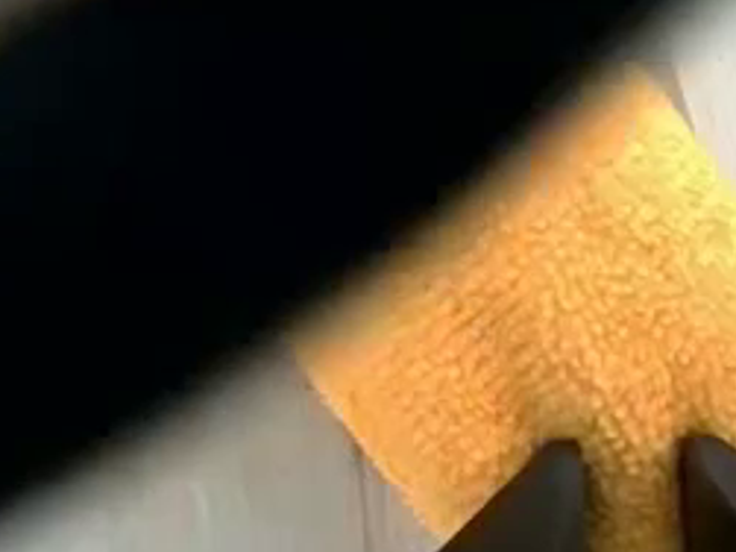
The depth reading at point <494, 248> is 11.1 centimeters.
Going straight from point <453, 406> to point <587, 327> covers 1.8 centimeters.
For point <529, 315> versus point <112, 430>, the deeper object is point <112, 430>.
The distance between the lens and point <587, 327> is 10.5 centimeters.
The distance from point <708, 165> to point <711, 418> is 3.3 centimeters.
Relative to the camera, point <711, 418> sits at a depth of 10.0 centimeters.
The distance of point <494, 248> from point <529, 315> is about 1.0 centimeters.
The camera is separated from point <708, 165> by 11.4 centimeters.
